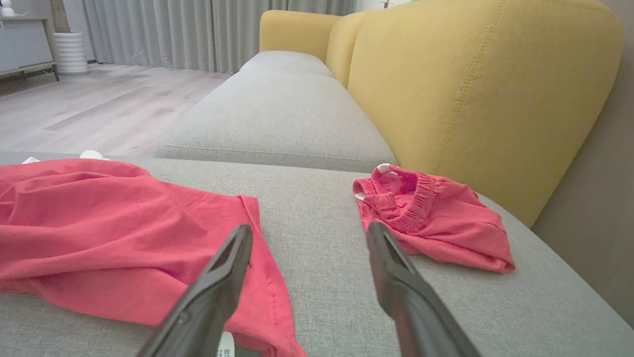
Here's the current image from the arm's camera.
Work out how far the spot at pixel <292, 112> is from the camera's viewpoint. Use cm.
75.4
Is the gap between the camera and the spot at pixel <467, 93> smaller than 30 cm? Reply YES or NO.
NO.
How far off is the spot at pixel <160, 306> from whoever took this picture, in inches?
6.7
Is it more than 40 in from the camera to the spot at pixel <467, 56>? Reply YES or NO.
NO.
